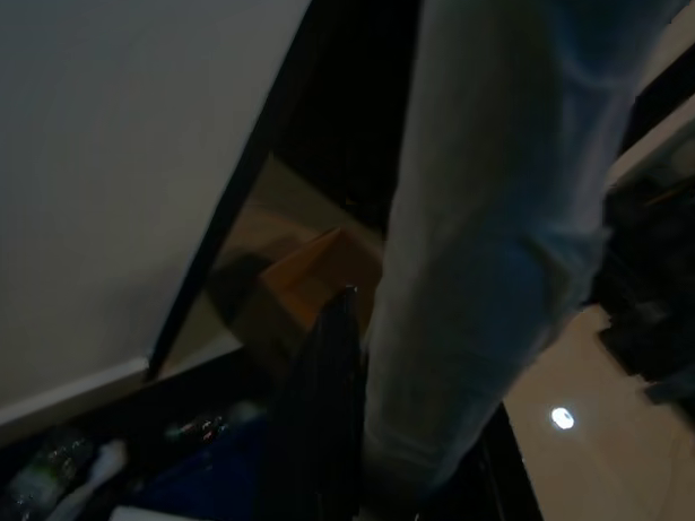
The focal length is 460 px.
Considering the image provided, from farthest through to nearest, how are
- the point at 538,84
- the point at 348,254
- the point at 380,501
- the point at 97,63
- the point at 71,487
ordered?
the point at 348,254 → the point at 71,487 → the point at 97,63 → the point at 380,501 → the point at 538,84

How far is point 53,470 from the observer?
24.69 inches

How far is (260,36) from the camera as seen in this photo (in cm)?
36.9

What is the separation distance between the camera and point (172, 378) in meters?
0.826

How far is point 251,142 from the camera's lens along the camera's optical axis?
47.4 centimetres

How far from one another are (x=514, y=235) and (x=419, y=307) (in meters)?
0.015

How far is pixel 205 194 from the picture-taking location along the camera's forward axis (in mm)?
499

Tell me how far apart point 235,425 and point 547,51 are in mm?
863

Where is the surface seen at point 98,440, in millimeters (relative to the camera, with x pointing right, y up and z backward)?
(-379, -274, -700)

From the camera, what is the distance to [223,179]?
0.496 m

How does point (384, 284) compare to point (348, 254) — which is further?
point (348, 254)

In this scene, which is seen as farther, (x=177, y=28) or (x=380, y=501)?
(x=177, y=28)

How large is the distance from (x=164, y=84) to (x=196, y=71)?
0.087 ft

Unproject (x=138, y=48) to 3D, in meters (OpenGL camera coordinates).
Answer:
(-0.143, 0.145, -0.312)

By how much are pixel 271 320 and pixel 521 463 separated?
0.822 m

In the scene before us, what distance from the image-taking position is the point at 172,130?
0.392 metres

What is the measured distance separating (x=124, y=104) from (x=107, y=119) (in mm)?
17

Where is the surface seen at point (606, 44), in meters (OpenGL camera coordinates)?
(0.025, 0.021, -0.044)

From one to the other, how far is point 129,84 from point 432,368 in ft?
1.146

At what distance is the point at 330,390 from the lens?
0.070 metres

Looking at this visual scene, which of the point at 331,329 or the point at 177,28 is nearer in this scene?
the point at 331,329

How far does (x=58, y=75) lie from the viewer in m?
0.293

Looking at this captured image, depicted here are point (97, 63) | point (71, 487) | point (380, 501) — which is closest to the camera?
point (380, 501)
